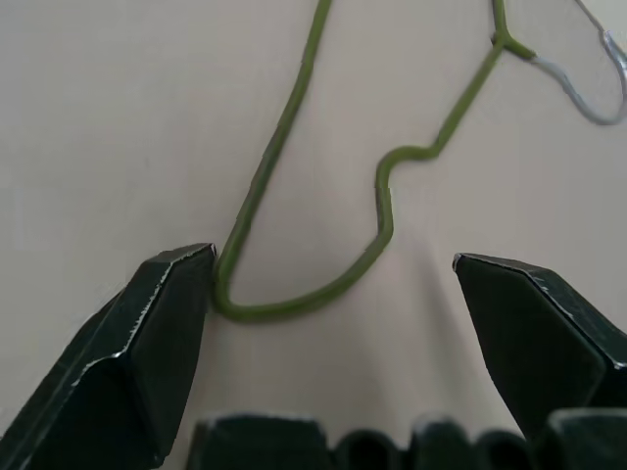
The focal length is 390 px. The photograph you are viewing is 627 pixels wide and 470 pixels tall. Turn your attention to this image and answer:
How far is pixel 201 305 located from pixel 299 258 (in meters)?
0.035

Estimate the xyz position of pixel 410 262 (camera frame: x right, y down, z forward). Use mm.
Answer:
(33, 10, 123)

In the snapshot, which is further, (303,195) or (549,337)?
(303,195)

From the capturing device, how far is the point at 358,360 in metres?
0.107

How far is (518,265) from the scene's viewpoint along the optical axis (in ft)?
0.257

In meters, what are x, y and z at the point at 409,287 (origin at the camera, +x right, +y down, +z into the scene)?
(0.032, 0.018, 0.121)

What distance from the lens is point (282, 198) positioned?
114 millimetres

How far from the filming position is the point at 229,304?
100 millimetres

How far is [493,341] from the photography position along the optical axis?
0.082 metres

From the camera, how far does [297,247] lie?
0.111 meters

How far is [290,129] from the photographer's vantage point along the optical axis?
122mm

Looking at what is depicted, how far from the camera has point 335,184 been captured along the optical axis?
122 millimetres

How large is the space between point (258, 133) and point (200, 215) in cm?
3.2

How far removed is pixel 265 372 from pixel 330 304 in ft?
0.085

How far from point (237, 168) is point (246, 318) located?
0.043 m

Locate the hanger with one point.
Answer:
(381, 211)
